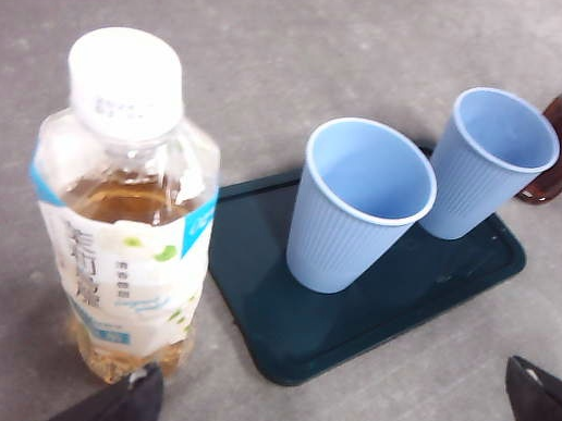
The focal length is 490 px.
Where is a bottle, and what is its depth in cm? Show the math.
Position in the image: (123, 170)
Edges: (46, 224), (216, 179)
Span in the image = √((216 - 46)² + (224 - 179)²) = 176 px
Actual span ≈ 6.3 cm
Depth = focal length · actual span / span in the image = 490 · 6.3 / 176 = 17.5 cm
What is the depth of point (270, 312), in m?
0.344
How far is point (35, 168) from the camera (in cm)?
16.2
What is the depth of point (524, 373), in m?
0.110
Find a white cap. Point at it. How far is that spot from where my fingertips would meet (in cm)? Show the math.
Where the fingertips would meet: pixel (339, 373), depth ≈ 12.3 cm
White cap: pixel (125, 72), depth ≈ 14.0 cm
Forward = object depth - fingertip depth = 14.0 - 12.3 = 1.7 cm
Right of the fingertips ≈ -6.0 cm
Down from the fingertips ≈ -8.1 cm
Straight-line distance = √(forward² + right² + down²) = √(1.7² + (-6.0)² + (-8.1)²) = 10.2 cm
